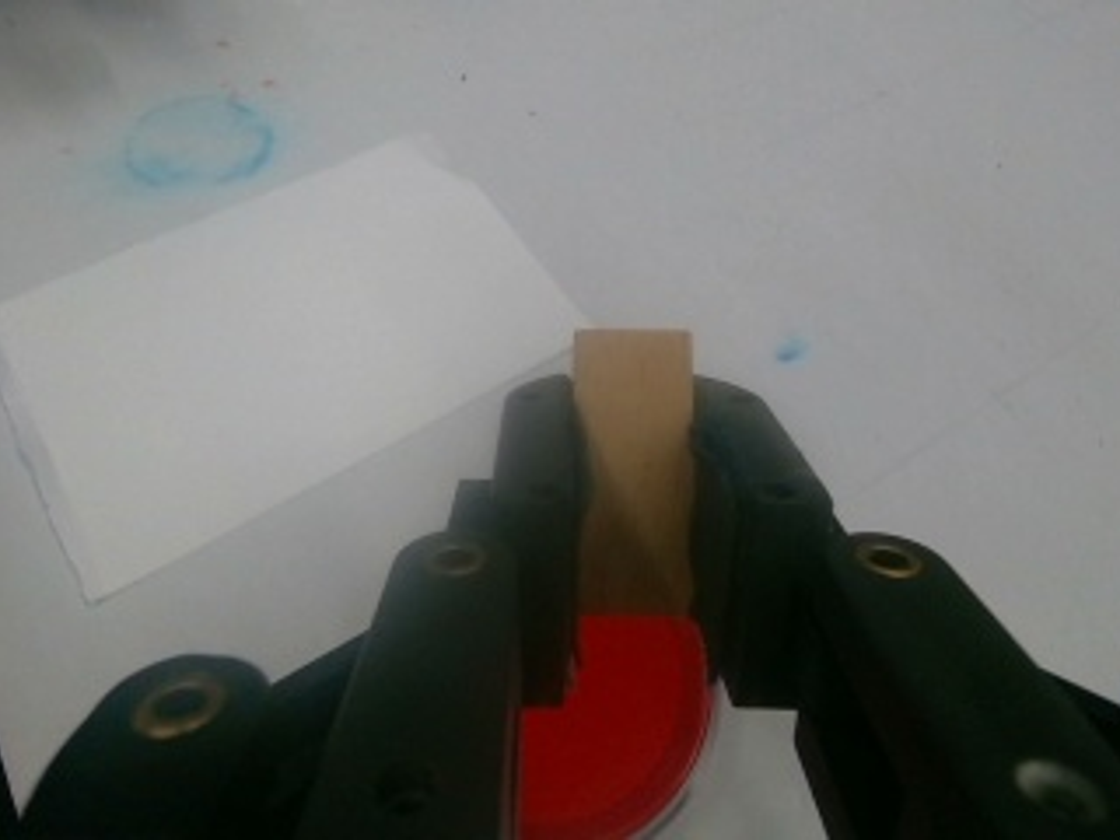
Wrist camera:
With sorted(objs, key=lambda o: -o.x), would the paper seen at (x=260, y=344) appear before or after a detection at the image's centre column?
after
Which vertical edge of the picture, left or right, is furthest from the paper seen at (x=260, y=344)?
right
